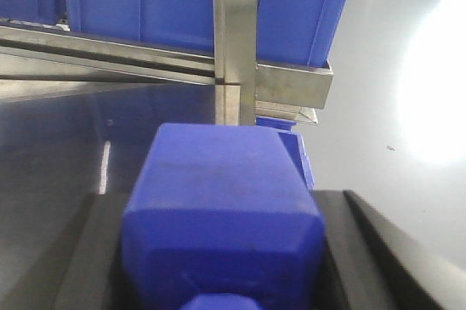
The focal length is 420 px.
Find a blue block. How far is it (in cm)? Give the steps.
Pixel: (222, 217)
Edges: (123, 223), (323, 223)
Size in the image = 323 - 123 = 200 px
Actual size ≈ 3.9 cm
Distance from the camera = focal length × actual size / size in the image = 420 × 3.9 / 200 = 8.2 cm
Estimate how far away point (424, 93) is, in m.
2.124
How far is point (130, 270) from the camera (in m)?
0.083
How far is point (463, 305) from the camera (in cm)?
6.3
